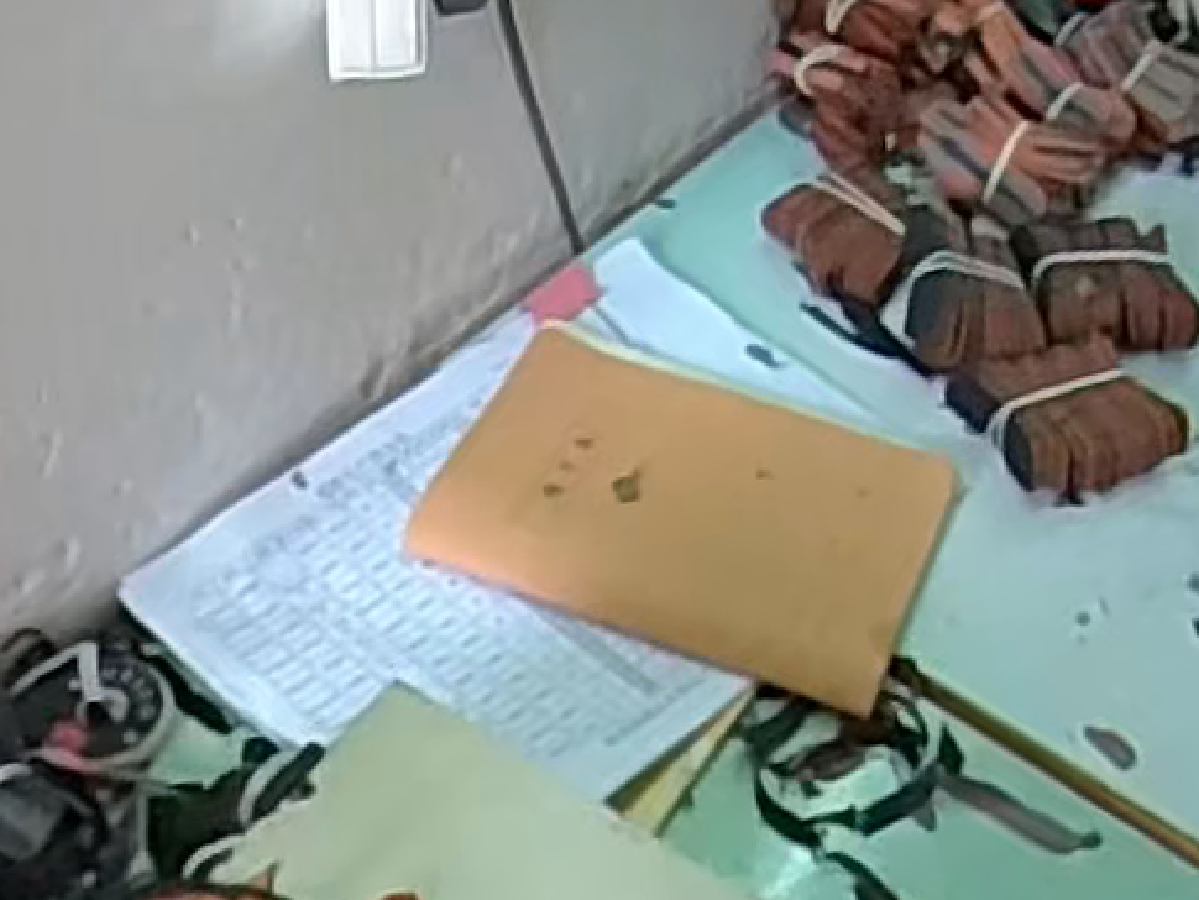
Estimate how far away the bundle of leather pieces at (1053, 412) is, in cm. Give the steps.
Endpoints: (947, 383), (1188, 442)
Real size: about 11.1 cm
Size in the image = sqrt((1188 - 947)^2 + (442 - 383)^2) = 248 px
Focal length: about 1770 px
Depth = focal length * real size / size in the image = 1770 * 11.1 / 248 = 79.2 cm
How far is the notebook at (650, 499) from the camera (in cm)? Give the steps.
Endpoints: (460, 438), (920, 594)
Real size: about 20.4 cm
Size in the image = sqrt((920 - 460)^2 + (594 - 438)^2) = 486 px
Depth = focal length * real size / size in the image = 1770 * 20.4 / 486 = 74.3 cm
